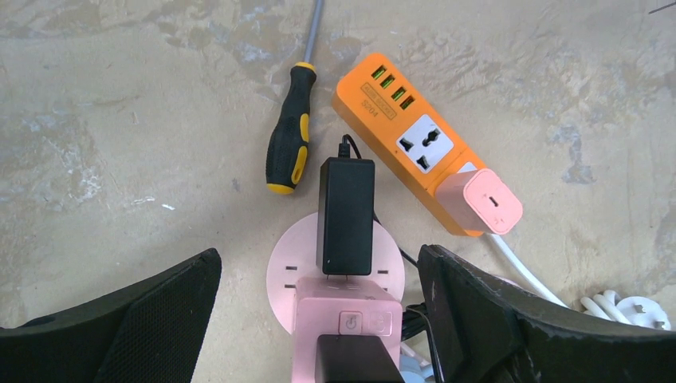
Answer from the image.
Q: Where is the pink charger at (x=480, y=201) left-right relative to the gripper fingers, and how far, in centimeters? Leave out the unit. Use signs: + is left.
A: -9.4
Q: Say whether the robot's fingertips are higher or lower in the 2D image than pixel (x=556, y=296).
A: higher
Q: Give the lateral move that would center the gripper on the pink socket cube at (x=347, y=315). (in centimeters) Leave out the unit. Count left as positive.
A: -1.0
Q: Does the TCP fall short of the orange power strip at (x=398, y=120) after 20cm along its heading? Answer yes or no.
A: no
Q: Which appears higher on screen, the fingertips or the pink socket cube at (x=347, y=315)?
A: the fingertips
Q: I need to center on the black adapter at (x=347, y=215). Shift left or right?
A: right
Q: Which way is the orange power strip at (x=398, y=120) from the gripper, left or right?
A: right
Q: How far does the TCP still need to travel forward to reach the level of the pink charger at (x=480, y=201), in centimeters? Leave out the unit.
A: 5.9
